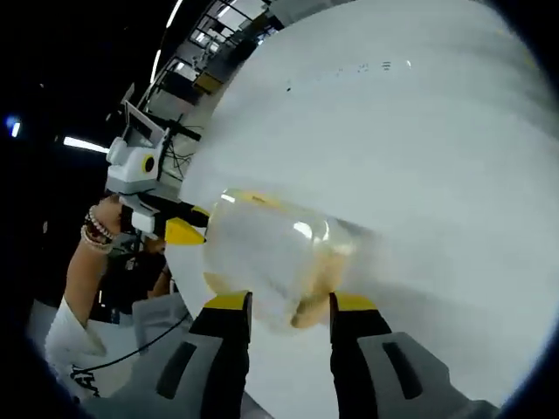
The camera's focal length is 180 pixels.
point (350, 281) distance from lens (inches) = 6.8
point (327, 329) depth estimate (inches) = 6.8
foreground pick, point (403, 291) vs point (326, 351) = point (403, 291)
